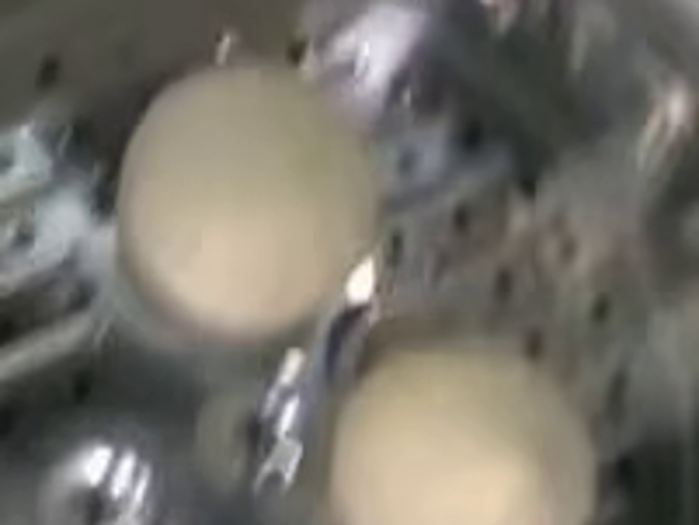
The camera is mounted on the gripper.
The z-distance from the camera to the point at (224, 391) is 33.9 cm.
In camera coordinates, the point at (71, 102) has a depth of 34.8 cm.
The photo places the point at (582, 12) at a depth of 33.4 cm.
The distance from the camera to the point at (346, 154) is 32.6 cm.
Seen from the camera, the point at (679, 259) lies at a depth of 34.7 cm.
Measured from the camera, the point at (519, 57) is 36.7 cm away.
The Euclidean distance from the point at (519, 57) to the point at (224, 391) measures 13.7 cm.
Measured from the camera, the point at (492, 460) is 30.5 cm away.
